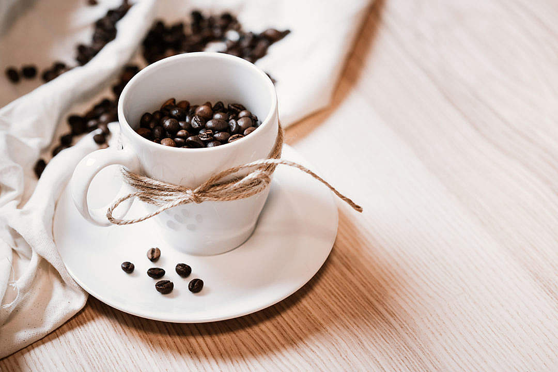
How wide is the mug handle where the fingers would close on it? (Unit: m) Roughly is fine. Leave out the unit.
0.03
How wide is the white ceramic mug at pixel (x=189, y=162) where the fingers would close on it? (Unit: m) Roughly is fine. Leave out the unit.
0.07
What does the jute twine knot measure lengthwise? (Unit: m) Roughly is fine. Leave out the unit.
0.11
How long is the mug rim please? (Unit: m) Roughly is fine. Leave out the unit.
0.07
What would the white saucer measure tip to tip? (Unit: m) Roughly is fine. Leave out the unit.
0.13
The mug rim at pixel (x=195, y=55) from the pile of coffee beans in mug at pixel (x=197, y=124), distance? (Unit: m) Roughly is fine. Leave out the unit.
0.03
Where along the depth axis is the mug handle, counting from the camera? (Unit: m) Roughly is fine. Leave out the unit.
0.35
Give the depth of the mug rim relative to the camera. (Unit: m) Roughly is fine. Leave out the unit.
0.38
